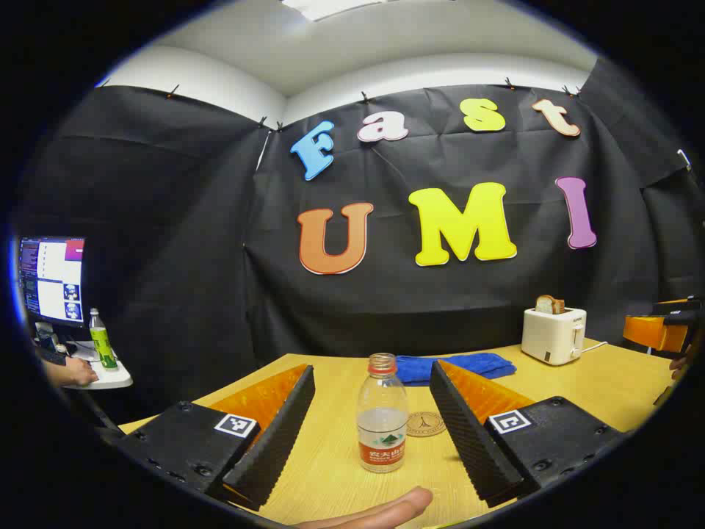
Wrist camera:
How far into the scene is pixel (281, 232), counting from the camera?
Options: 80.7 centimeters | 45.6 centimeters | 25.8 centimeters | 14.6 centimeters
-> 80.7 centimeters
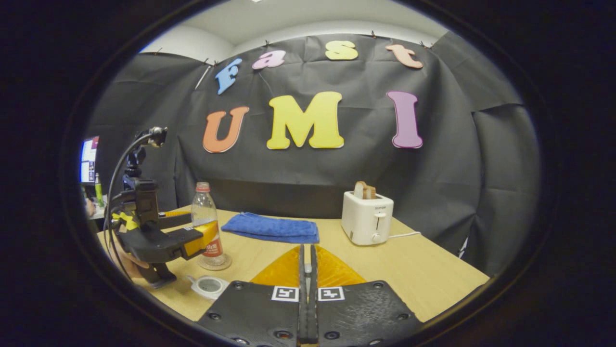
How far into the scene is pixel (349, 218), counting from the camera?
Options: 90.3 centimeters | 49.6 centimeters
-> 49.6 centimeters
